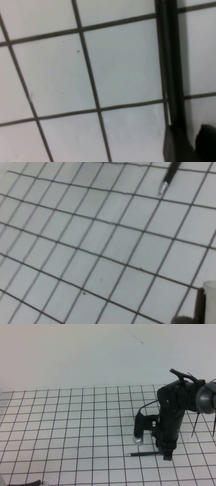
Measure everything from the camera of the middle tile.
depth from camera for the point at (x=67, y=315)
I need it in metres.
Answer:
0.366 m
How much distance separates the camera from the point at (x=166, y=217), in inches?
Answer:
15.2 in
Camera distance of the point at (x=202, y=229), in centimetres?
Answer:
35.7 cm
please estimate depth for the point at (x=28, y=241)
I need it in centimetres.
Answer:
46.3 cm
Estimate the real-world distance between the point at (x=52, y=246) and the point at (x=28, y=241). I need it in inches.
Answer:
2.0 in
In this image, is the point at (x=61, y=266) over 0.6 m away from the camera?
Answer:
Nope
